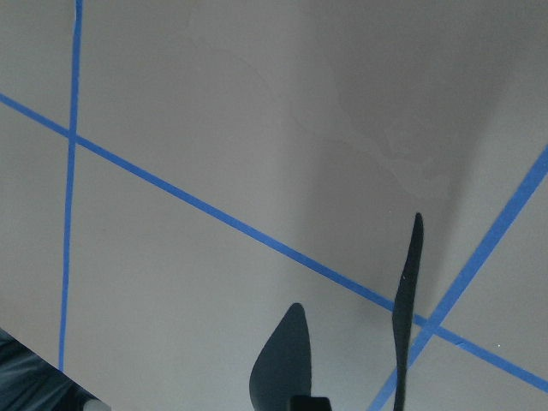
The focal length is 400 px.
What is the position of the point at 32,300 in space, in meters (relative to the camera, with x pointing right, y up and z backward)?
(-0.361, -0.143, -0.588)

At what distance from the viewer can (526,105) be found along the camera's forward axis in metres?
0.256

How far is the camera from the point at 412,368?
36.2 centimetres

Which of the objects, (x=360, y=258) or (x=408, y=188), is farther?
(x=360, y=258)

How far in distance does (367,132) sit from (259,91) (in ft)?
0.314

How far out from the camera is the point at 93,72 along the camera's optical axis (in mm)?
389

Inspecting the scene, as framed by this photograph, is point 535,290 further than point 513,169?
Yes

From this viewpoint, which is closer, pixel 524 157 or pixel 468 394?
pixel 524 157

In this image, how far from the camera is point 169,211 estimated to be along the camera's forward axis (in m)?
0.413

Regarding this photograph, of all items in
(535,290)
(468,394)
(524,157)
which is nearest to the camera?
(524,157)

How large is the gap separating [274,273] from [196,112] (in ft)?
0.553

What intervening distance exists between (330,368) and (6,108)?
1.535 feet

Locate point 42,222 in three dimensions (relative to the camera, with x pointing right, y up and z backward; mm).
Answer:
(-299, -23, -509)

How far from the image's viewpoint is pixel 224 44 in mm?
324

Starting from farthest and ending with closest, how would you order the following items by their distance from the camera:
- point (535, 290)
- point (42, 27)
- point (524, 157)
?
point (42, 27)
point (535, 290)
point (524, 157)

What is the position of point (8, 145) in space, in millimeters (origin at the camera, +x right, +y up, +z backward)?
(-325, 72, -482)

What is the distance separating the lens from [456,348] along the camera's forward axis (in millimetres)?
337

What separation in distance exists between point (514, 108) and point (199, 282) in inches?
13.01

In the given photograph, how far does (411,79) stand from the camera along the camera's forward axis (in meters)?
0.278

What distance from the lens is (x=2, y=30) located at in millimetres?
418

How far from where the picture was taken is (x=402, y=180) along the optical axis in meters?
0.305

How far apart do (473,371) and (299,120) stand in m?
0.260

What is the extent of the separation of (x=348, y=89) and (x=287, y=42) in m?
0.060
